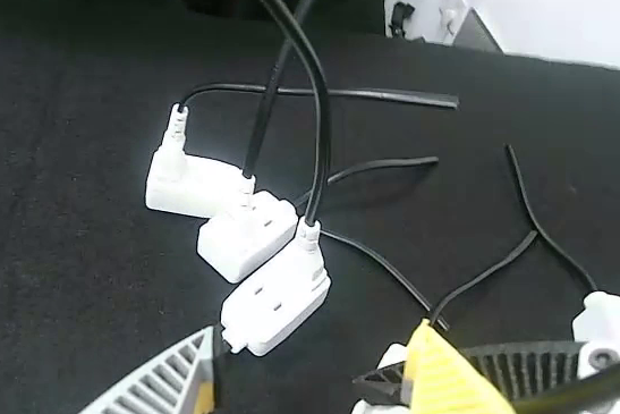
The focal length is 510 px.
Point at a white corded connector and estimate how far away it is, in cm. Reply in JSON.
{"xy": [281, 295], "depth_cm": 23.1}
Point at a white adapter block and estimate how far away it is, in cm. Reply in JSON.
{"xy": [243, 236], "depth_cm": 24.8}
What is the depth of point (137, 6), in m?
0.40
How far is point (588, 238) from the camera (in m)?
0.31
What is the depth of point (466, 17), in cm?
118.5
